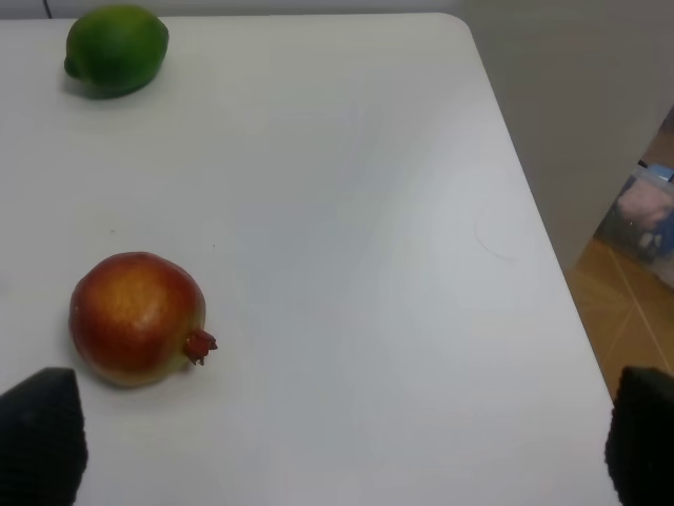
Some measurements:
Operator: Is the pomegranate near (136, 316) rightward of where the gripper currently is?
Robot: no
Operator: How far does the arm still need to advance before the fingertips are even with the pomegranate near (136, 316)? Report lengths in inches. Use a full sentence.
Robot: Along where the gripper points, the separation between its tips and the pomegranate near (136, 316) is 7.9 in.
